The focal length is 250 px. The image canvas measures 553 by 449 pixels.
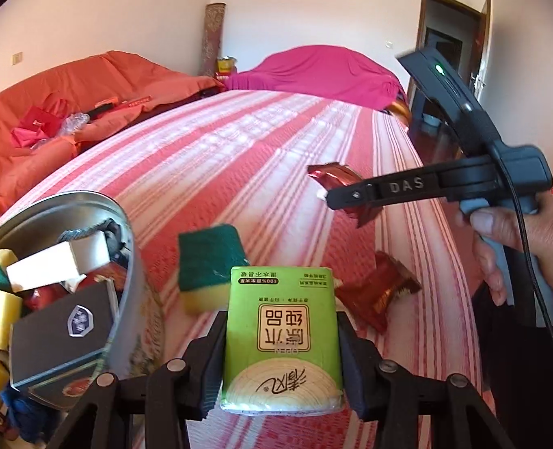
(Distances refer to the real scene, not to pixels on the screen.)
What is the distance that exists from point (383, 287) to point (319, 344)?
0.10 m

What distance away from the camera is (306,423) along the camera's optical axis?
0.12 meters

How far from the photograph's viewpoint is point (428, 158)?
8.334 feet

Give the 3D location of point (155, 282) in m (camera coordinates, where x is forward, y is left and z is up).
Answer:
(0.197, 0.106, -0.048)

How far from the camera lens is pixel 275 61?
2.09m

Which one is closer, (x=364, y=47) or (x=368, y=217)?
(x=368, y=217)

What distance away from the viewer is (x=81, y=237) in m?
0.14

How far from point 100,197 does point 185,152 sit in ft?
0.87

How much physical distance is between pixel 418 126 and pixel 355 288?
4667 millimetres

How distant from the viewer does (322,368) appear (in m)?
0.09

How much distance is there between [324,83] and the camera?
5.843 ft

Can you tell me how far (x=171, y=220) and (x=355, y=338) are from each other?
9.36 inches

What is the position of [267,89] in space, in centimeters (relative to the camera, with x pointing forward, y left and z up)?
(179.3, 7.4, 108.3)

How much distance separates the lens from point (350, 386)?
0.07 metres

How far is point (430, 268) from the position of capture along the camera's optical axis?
0.753 ft

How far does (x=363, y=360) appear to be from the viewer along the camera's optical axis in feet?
0.25

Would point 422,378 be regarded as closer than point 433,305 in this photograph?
Yes

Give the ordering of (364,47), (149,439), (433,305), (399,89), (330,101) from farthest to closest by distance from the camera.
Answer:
(364,47) > (399,89) > (330,101) > (433,305) > (149,439)

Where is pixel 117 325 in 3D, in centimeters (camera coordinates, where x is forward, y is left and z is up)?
(9.3, 7.5, -4.5)

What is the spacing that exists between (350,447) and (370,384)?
9.2cm

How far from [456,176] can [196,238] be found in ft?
0.62

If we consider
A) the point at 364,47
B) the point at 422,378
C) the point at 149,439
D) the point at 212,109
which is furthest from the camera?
the point at 364,47
